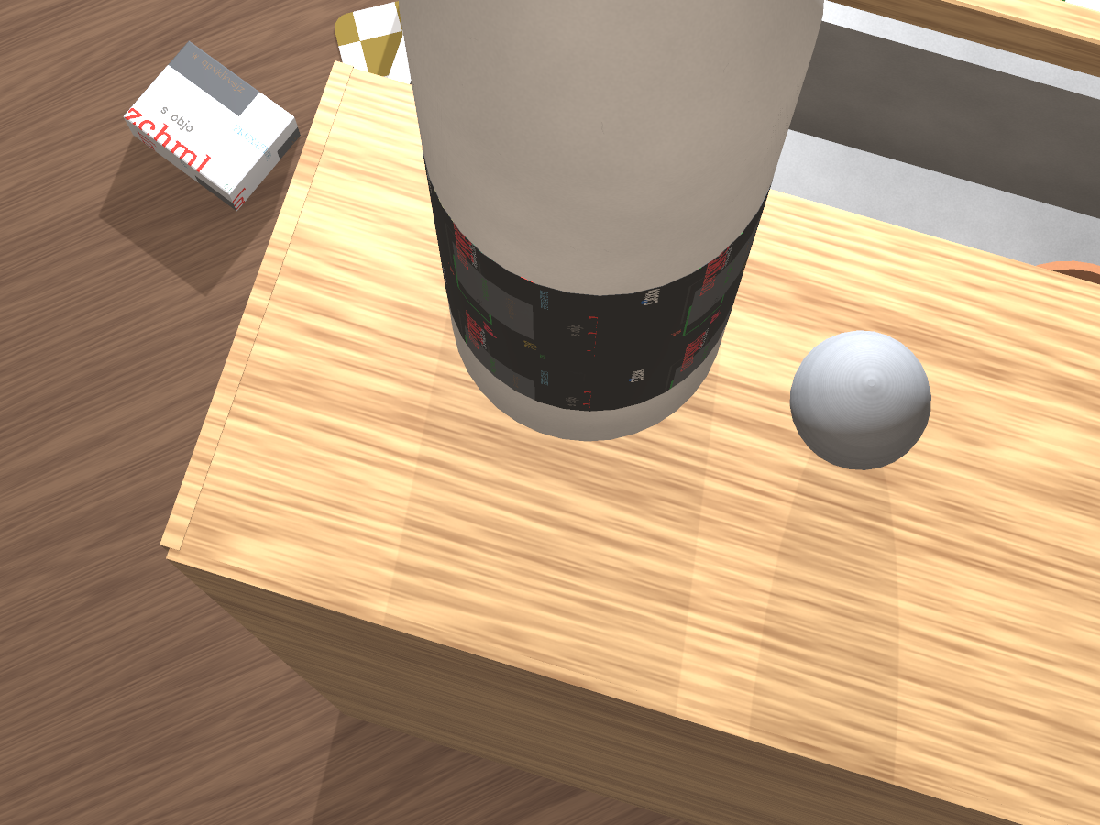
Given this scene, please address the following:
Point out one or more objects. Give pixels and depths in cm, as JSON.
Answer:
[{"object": "box", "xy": [213, 126], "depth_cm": 119.3}]

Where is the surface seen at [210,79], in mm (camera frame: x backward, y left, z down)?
(-1200, 209, -205)

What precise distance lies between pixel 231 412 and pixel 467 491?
0.079 m

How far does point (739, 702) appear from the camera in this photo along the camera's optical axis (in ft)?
1.954

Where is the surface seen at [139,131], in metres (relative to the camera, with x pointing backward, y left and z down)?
(-1.200, 0.253, -0.173)

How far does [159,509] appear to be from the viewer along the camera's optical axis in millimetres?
1167

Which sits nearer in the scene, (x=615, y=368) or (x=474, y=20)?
(x=474, y=20)

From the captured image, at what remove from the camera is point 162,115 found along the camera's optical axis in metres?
1.194

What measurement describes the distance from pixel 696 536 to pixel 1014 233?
0.790 feet

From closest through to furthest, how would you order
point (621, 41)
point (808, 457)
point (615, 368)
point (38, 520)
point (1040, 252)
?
point (621, 41), point (615, 368), point (808, 457), point (1040, 252), point (38, 520)

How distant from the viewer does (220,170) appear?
1186 mm

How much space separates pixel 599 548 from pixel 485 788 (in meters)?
0.553

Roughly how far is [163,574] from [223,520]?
56.7cm

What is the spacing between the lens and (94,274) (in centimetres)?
120.3

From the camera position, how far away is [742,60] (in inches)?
14.90

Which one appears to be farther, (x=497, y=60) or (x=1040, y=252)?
(x=1040, y=252)

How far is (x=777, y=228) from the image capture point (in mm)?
632

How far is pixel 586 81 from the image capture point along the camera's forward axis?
1.218 ft
